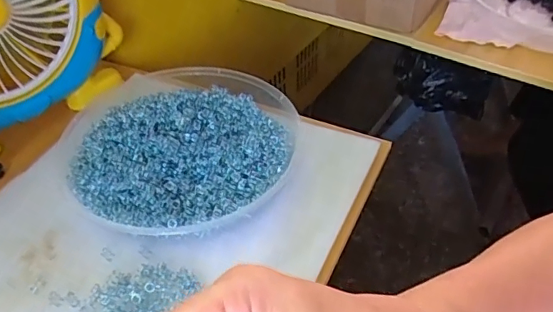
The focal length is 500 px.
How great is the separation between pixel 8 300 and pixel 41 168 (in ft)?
0.527

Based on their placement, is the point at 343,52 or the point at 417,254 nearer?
the point at 417,254

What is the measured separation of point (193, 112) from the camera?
1.792 ft

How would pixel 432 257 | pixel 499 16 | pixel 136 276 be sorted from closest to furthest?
1. pixel 136 276
2. pixel 499 16
3. pixel 432 257

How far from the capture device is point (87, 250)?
45.0 cm

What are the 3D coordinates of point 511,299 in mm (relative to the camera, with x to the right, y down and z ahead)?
(117, 71, 248)

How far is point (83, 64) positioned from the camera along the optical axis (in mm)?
612

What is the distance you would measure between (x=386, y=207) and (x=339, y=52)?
43.0 centimetres

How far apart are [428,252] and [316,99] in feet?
1.993

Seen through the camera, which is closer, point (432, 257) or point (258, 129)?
point (258, 129)

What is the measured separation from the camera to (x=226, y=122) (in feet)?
1.805

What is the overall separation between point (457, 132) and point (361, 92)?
331 mm

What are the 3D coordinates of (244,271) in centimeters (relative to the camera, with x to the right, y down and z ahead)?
(-1.3, 4.6, 19.8)

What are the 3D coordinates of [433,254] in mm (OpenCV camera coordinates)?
(363, 227, 1152)

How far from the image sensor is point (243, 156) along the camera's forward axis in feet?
1.648

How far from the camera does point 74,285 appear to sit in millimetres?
423

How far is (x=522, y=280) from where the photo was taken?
26.1 centimetres

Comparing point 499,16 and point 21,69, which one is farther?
point 499,16

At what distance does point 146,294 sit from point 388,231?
2.866ft

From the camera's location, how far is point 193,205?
1.522 feet

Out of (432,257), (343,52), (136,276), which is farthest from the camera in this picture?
(343,52)

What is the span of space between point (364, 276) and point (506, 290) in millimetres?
863

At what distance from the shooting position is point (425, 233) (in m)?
1.191
